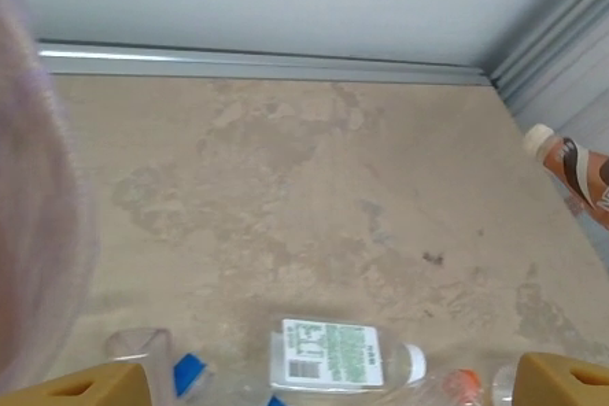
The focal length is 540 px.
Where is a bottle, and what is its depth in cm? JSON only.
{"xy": [317, 355], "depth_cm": 44.9}
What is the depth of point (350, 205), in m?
0.616
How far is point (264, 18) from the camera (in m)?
0.706
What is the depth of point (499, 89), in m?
0.980
